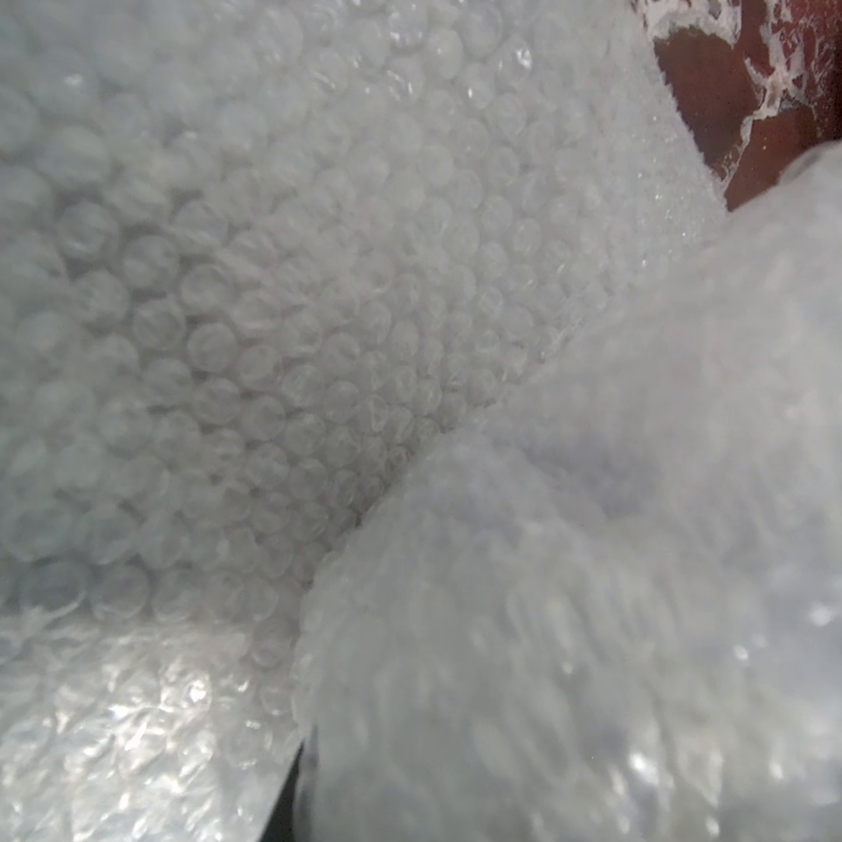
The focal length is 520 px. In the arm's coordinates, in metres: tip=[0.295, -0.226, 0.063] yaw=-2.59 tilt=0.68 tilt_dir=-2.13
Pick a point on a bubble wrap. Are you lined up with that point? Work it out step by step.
Bubble wrap: at (114, 229)
Spot straight below the gripper: (300, 602)
Error right in the image ≈ -0.034 m
Error up in the image ≈ 0.078 m
Image right, in the arm's axes = (cos(yaw), sin(yaw)) = (cos(-2.59), sin(-2.59)) = (-0.852, -0.524)
Image up, in the arm's axes = (-sin(yaw), cos(yaw)) = (0.524, -0.852)
Move = error right · image right + error up · image up = -0.034 · (-0.852, -0.524) + 0.078 · (0.524, -0.852) = (0.070, -0.049) m
New position = tip + move = (0.295, -0.226) + (0.070, -0.049) = (0.365, -0.275) m
Distance to move = √(0.070² + (-0.049)²) = 0.085 m
Lined up (within 0.02 m)? 0.085 ≥ 0.02, so no
